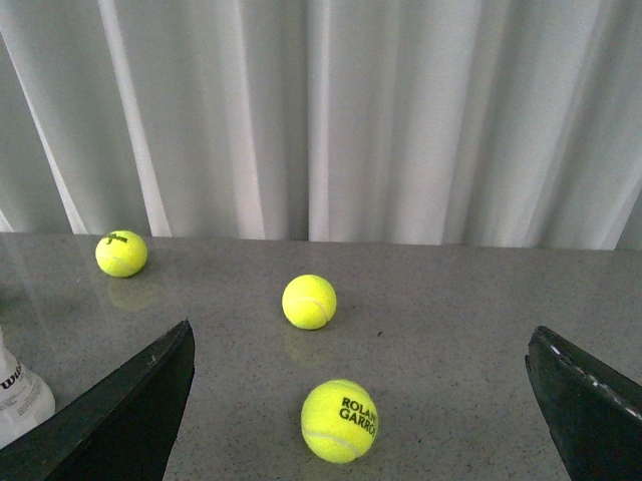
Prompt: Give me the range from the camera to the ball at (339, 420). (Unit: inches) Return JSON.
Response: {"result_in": 12.8}

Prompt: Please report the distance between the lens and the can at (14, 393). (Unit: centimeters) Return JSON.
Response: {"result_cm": 35.1}

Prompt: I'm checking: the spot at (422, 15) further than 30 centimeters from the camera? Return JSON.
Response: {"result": true}

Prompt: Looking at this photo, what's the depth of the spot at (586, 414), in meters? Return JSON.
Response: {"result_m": 0.079}

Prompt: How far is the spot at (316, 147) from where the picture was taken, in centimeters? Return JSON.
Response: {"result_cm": 61.8}

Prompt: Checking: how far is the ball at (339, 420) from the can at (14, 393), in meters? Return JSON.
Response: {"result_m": 0.289}

